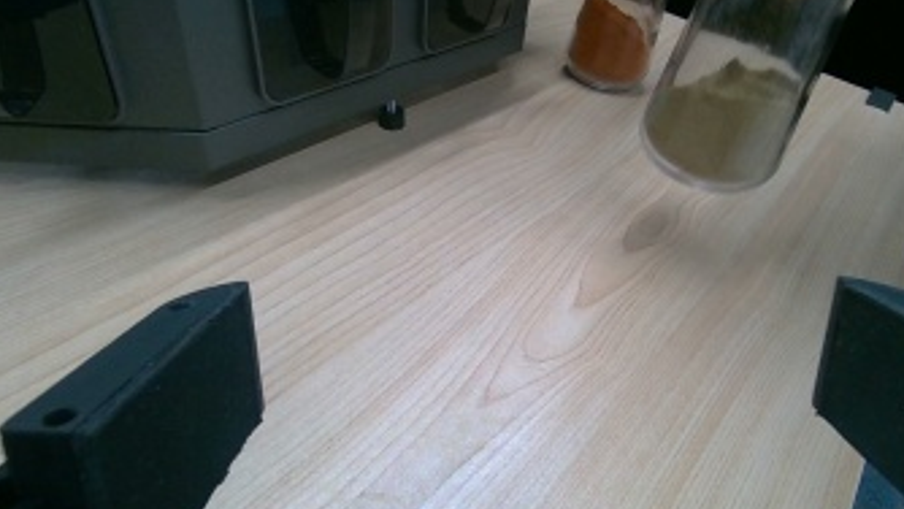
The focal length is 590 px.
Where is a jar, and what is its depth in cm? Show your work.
Location: (742, 74)
Endpoints: (696, 0), (819, 74)
Apparent size = √((819 - 696)² + (74 - 0)²) = 144 px
Physical size ≈ 6.7 cm
Distance from the camera = focal length · physical size / apparent size = 590 · 6.7 / 144 = 27.5 cm
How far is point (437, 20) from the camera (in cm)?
38.5
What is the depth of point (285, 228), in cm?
31.8
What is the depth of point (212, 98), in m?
0.292
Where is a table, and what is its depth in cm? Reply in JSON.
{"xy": [469, 347], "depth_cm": 27.4}
